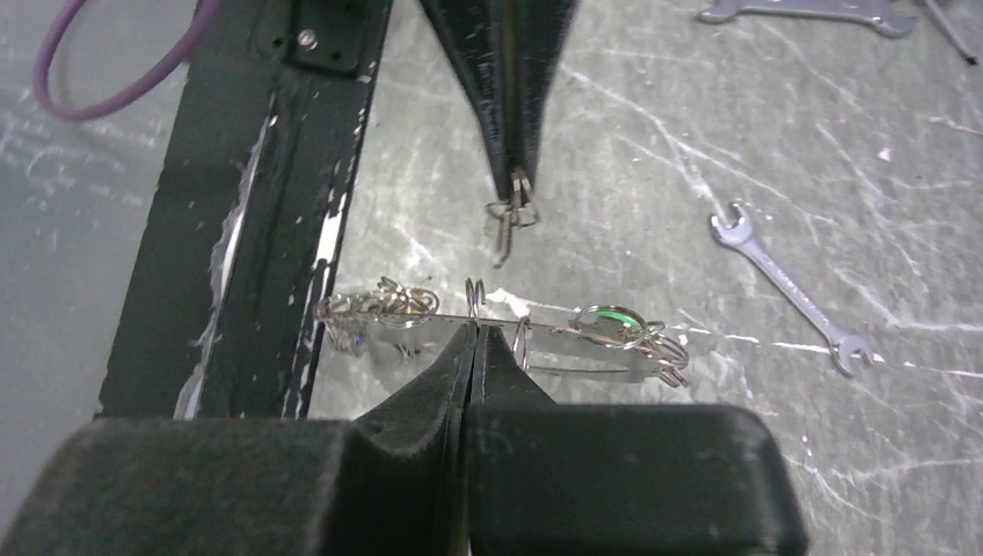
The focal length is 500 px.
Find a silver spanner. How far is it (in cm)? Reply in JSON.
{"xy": [735, 236], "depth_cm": 39.1}
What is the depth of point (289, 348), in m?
0.324
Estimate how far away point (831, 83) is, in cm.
43.7
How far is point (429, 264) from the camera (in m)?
0.350
